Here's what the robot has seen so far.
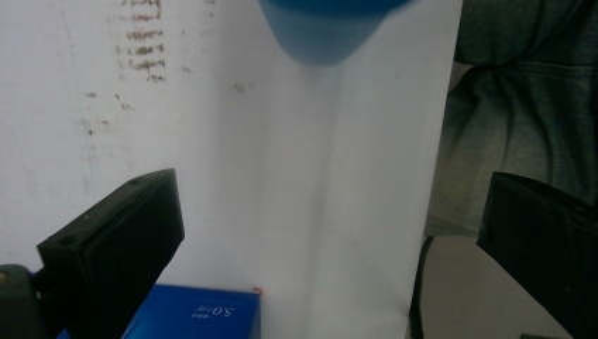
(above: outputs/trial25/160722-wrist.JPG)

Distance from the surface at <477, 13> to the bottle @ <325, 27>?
20.6 cm
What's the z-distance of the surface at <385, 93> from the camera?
23.8 cm
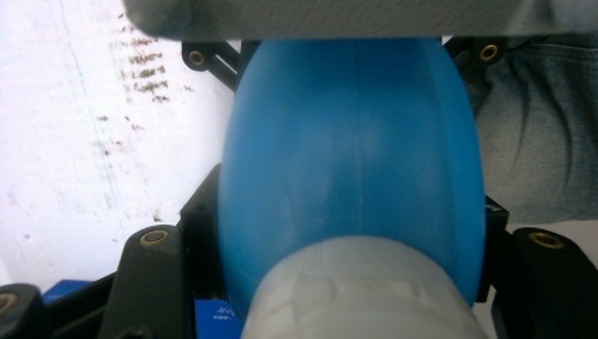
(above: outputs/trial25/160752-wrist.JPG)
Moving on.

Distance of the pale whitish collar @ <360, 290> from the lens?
5.2 cm
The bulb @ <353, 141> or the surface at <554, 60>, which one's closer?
the bulb @ <353, 141>
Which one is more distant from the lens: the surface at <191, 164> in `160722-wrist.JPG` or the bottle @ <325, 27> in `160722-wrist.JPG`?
the surface at <191, 164> in `160722-wrist.JPG`
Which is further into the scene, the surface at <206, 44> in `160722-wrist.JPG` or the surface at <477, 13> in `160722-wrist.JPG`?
the surface at <477, 13> in `160722-wrist.JPG`
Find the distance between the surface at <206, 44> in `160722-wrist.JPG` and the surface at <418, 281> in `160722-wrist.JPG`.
28.1 cm
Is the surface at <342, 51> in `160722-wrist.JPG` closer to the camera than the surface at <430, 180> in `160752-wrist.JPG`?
no
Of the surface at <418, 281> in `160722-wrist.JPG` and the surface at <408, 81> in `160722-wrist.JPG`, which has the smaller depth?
the surface at <408, 81> in `160722-wrist.JPG`
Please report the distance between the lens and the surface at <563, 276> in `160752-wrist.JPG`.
6.1 cm
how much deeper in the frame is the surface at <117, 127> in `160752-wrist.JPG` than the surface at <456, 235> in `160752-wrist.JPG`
20.2 cm
